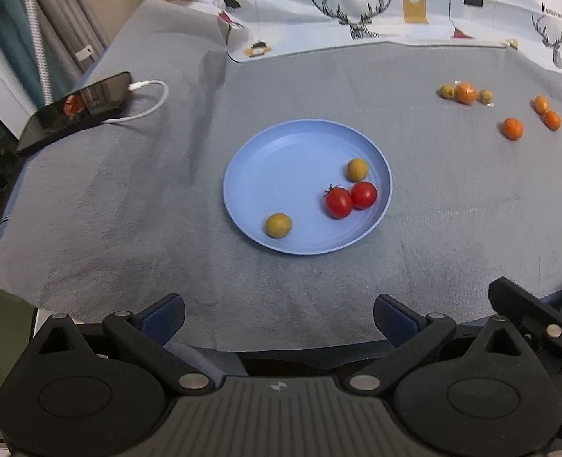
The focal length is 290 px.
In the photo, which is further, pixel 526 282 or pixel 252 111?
pixel 252 111

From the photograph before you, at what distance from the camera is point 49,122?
24.1cm

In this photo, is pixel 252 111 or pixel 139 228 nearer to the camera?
pixel 139 228

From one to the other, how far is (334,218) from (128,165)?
0.23 metres

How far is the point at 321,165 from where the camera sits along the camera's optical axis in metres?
0.36

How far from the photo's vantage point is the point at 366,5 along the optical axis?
50.0 centimetres

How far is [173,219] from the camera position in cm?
29.8

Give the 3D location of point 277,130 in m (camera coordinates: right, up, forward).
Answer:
(-0.005, 0.131, 0.375)

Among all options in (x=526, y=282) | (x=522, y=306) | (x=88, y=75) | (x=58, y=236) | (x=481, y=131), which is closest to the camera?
(x=522, y=306)

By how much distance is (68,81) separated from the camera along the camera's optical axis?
59.5 centimetres

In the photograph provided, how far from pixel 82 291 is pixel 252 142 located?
10.66 inches

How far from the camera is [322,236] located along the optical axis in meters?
0.31

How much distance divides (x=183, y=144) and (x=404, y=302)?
31.1 centimetres

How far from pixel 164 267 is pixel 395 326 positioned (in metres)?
0.21

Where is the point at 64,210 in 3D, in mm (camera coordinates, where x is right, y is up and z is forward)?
(-188, 15, 201)

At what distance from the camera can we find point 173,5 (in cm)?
34.0

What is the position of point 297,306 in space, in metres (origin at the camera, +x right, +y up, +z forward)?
(0.017, -0.079, 0.291)

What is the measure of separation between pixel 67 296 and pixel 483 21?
936 millimetres

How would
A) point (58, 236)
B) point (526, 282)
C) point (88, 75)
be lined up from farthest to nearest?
point (88, 75)
point (526, 282)
point (58, 236)

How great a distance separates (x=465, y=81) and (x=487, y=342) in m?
0.55

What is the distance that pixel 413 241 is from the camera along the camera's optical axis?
0.30 metres

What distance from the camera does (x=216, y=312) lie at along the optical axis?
288mm

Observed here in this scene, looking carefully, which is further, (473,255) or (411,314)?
(473,255)
